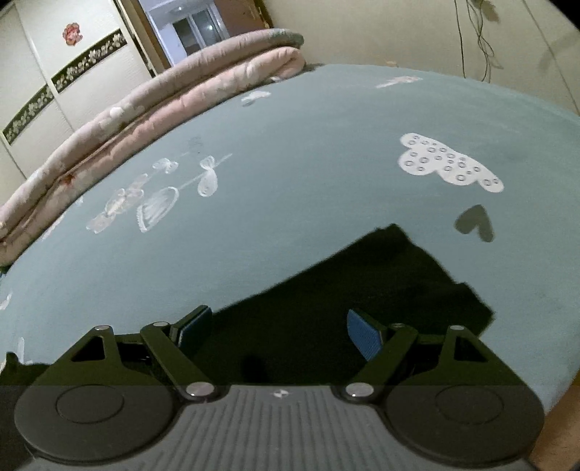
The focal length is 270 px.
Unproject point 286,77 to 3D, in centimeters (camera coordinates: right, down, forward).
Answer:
(1.2, -55.9, 74.8)

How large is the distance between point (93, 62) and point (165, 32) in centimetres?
108.2

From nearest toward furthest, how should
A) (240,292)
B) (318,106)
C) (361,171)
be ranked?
(240,292)
(361,171)
(318,106)

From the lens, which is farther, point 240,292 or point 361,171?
point 361,171

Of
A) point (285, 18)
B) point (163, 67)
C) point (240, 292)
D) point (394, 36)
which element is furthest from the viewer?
point (163, 67)

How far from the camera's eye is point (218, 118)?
61.2 cm

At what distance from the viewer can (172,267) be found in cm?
26.2

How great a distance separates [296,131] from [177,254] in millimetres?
252

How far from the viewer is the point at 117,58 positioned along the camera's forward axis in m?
1.497

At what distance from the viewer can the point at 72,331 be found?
253mm

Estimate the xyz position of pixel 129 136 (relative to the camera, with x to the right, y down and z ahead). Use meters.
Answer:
(-0.496, -0.365, 0.716)

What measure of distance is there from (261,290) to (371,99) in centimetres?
38.2

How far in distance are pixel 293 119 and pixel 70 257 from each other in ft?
1.632

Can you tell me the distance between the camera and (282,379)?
15.0 cm

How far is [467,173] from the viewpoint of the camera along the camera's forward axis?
21.0cm

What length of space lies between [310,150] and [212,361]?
0.270 meters

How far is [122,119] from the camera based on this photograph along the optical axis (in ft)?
2.259

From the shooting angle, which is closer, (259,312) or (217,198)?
(259,312)

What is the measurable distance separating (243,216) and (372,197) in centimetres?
13.0

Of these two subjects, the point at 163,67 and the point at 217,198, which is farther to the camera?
the point at 163,67

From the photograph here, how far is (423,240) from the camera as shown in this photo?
183 millimetres

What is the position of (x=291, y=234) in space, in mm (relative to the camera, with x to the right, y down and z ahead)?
(7, -13, 234)

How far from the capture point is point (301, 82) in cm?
63.6
